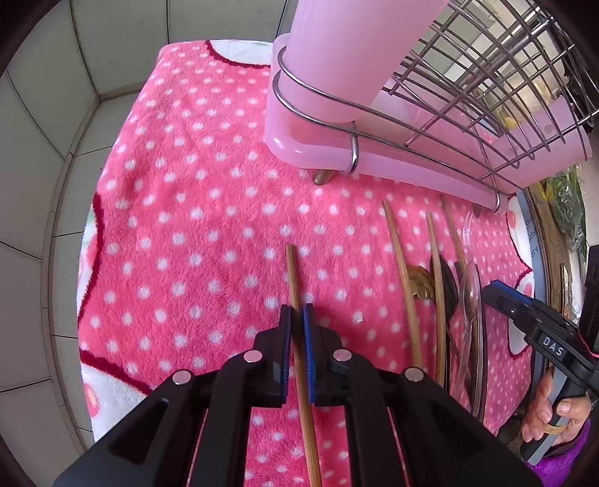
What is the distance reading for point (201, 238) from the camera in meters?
0.122

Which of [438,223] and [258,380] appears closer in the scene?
[258,380]

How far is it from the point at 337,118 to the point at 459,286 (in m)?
0.167

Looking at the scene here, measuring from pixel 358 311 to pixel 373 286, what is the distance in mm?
20

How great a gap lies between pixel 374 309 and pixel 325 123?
11.6cm

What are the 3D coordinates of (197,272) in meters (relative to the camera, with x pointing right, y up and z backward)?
(-0.054, -0.010, -0.117)

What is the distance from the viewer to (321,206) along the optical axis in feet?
0.486

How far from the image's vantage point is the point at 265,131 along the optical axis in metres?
0.122

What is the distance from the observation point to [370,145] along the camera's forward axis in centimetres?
12.6

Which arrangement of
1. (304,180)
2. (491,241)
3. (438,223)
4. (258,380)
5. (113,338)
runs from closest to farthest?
(258,380) → (113,338) → (304,180) → (438,223) → (491,241)

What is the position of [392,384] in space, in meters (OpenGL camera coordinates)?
(0.031, -0.043, -0.063)

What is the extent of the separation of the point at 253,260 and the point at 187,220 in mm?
46

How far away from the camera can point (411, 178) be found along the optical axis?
141 mm

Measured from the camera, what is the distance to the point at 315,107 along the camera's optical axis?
0.105 meters

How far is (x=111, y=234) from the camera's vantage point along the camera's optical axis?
10.3cm

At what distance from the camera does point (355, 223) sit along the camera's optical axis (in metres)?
0.150

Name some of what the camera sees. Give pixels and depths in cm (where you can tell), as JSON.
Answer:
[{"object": "pink tray", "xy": [299, 134], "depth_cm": 11.8}, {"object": "wooden chopstick", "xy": [293, 273], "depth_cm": 13.0}, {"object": "pink dotted towel", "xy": [194, 225], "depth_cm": 12.3}, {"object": "tall pink utensil holder", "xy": [337, 56]}, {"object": "wire dish rack", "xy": [486, 74]}]

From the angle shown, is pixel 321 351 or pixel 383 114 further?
pixel 383 114
